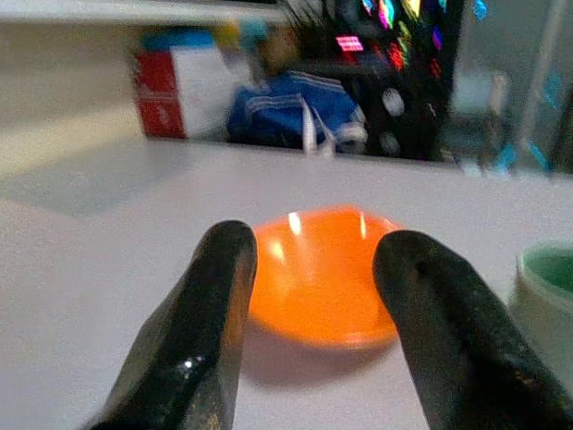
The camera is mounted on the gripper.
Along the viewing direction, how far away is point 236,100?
Roughly 911 millimeters.
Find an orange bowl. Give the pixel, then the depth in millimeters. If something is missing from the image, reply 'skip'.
318,273, 370 millimeters
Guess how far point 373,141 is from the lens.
Somewhere near 987 millimeters.
